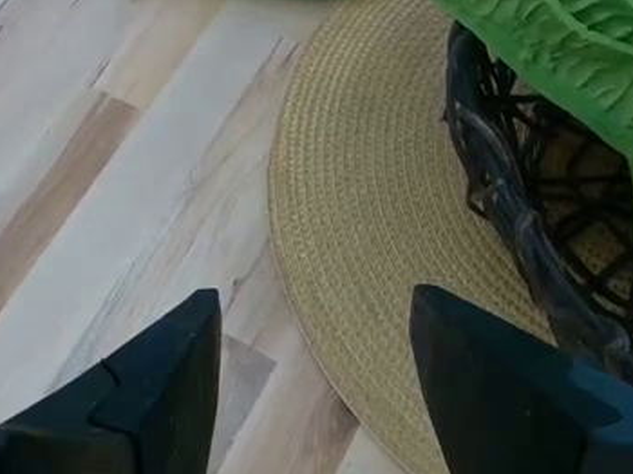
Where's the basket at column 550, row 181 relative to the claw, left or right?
Pretty sure it's right.
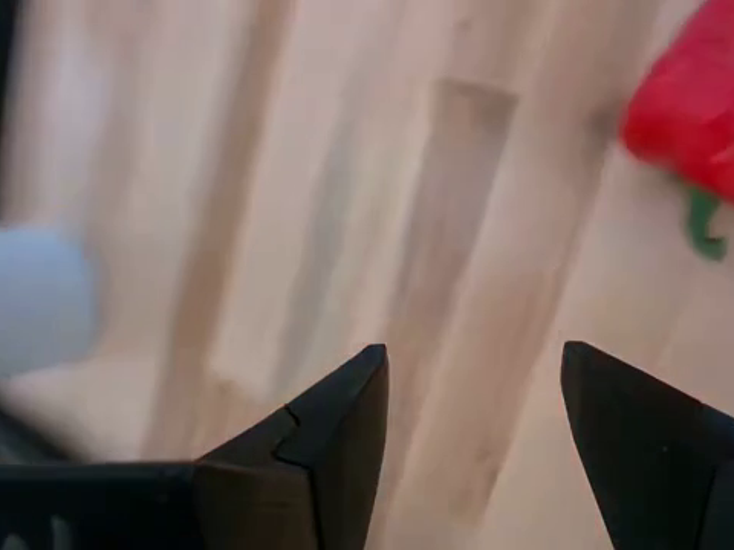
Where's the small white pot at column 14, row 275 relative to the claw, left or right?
Pretty sure it's left.
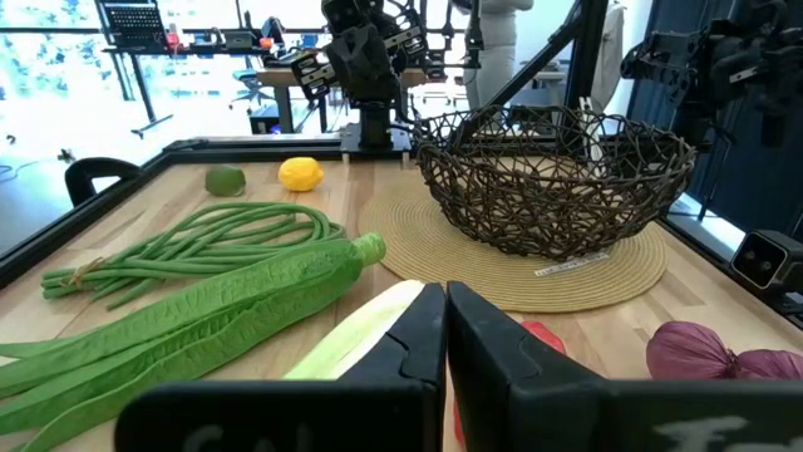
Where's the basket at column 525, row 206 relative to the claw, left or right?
Pretty sure it's right.
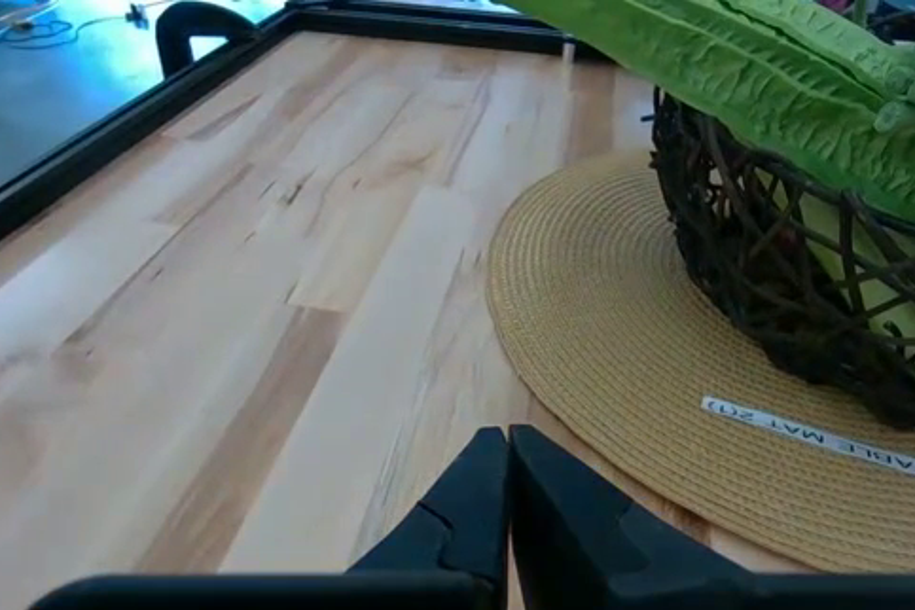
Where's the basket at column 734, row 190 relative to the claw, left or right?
Pretty sure it's right.
